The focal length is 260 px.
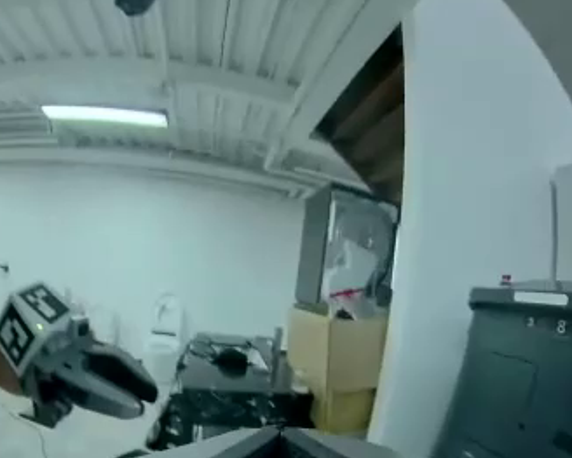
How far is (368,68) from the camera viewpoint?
5.638 ft

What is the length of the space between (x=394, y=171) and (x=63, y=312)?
8.026 feet

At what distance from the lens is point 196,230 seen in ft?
10.65

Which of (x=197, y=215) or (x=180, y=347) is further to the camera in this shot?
(x=197, y=215)

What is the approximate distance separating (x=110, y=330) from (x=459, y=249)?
349.3 centimetres

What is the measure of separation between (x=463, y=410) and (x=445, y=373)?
0.924ft

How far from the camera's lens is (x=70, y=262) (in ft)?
8.96

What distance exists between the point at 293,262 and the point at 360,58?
2.48 metres

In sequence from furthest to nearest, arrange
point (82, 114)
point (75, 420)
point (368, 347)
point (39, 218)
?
point (39, 218), point (82, 114), point (75, 420), point (368, 347)

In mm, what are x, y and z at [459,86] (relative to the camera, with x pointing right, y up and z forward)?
(791, 705, 1093)

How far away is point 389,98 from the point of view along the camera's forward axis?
6.040ft

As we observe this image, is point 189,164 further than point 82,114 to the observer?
Yes

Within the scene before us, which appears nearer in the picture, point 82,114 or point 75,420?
point 75,420

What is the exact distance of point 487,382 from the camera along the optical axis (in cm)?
51.4

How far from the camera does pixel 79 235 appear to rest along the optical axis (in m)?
2.83

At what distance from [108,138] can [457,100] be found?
3.69 metres

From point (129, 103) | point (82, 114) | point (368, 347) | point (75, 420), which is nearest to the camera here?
point (368, 347)

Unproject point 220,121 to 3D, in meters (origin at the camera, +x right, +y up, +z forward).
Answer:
(-0.662, 1.139, 2.717)

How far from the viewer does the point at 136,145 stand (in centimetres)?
324.9

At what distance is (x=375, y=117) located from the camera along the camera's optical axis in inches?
81.71

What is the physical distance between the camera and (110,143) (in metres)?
3.17

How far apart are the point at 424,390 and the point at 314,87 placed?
6.360 ft

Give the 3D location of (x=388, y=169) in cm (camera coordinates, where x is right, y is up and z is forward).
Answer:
(90.7, 55.5, 234.3)
